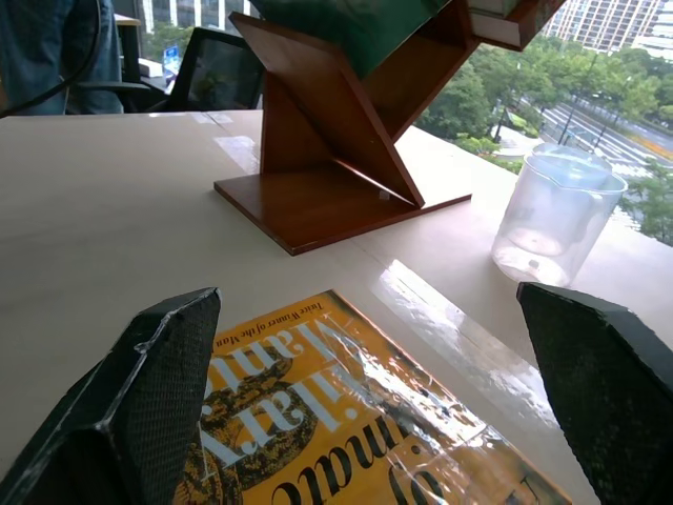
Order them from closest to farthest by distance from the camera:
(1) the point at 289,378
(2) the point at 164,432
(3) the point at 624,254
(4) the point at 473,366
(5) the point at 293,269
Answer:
(2) the point at 164,432 → (1) the point at 289,378 → (4) the point at 473,366 → (5) the point at 293,269 → (3) the point at 624,254

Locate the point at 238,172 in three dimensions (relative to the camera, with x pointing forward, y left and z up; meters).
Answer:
(0.509, 0.117, 0.098)

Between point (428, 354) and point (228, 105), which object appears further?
point (228, 105)

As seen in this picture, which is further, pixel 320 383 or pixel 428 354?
pixel 428 354

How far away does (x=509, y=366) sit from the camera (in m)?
0.280

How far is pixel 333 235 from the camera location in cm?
39.0

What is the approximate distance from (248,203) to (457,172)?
0.327 meters

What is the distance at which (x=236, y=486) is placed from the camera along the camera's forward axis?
172mm

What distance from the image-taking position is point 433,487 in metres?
0.182

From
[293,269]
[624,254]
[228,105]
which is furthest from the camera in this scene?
[228,105]

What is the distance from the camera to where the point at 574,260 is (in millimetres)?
349

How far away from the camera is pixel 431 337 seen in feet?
0.976

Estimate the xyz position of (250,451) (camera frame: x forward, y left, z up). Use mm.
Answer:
(186, 38, -92)

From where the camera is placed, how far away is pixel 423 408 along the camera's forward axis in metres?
0.220

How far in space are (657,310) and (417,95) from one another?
29.0 cm

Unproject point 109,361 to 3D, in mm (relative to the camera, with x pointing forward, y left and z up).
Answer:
(65, 36, -18)

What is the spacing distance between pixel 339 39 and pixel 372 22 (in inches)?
1.14

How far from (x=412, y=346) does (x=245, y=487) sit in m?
0.151

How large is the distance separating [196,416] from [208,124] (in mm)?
645

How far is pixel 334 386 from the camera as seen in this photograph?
22.4cm

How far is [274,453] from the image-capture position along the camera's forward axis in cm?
18.6

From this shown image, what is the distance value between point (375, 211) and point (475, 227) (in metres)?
0.114

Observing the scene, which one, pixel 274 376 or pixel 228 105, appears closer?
pixel 274 376
